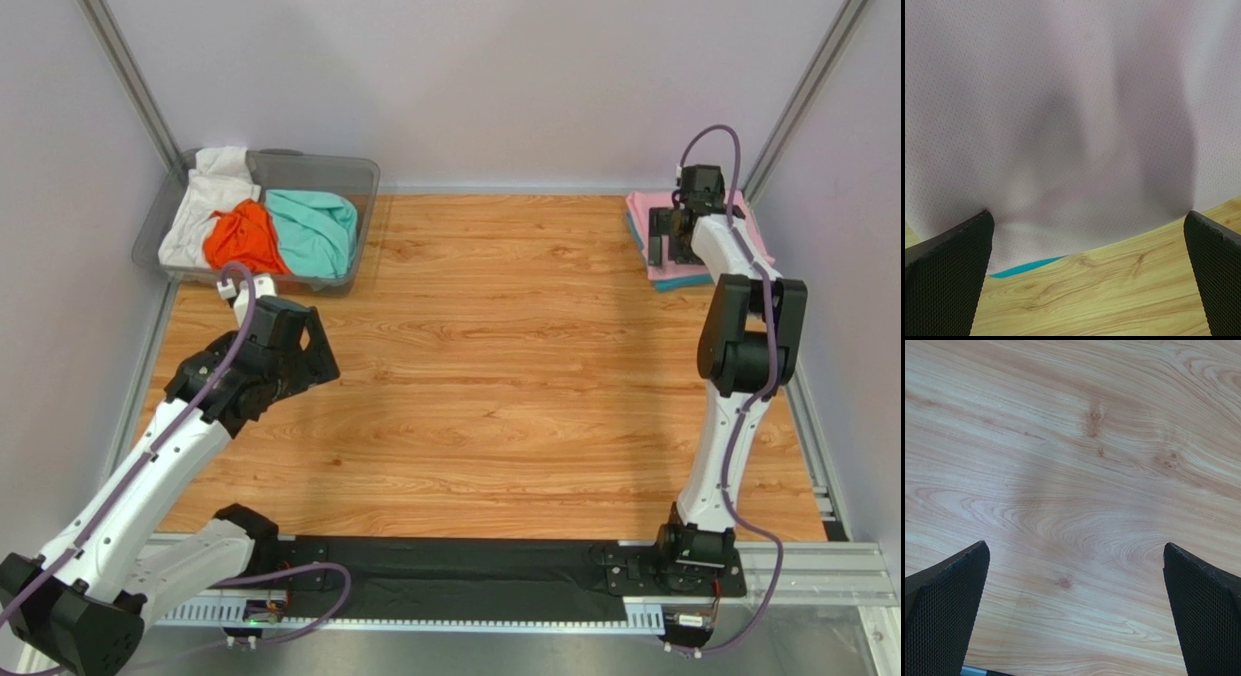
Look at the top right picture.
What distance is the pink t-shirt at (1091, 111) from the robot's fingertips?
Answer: Distance from the claw tips to the pink t-shirt at (1091, 111) is estimated at 1.9 inches.
